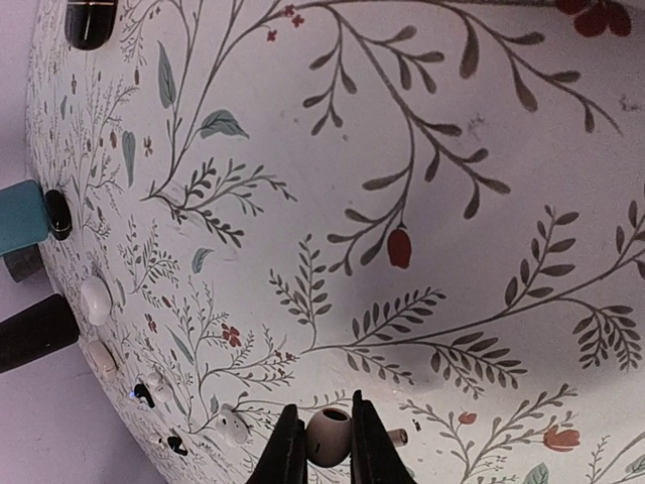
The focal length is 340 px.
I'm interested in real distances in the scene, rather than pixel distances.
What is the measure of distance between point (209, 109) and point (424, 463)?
15.8cm

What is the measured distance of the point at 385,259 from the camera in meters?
0.095

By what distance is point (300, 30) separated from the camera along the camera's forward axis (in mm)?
86

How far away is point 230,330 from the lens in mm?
156

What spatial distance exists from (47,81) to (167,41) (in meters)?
0.282

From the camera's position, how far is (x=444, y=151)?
7.6 cm

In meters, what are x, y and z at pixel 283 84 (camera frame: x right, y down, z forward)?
(-0.012, -0.047, 0.096)

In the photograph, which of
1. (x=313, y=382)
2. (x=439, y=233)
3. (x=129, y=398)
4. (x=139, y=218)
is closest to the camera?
(x=439, y=233)

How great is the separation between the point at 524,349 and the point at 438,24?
8.3cm

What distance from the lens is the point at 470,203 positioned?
0.076 metres

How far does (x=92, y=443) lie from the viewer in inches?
21.67

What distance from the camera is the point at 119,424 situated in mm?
612

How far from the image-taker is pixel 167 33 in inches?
4.75

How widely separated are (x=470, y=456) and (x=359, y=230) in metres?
0.089

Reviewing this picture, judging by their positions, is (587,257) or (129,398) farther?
(129,398)

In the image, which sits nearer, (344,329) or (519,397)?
(519,397)

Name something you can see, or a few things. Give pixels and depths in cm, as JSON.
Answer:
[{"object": "floral table cover", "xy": [423, 151], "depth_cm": 7.9}]

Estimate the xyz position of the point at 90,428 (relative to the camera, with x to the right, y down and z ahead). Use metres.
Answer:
(-0.522, 0.419, 0.565)
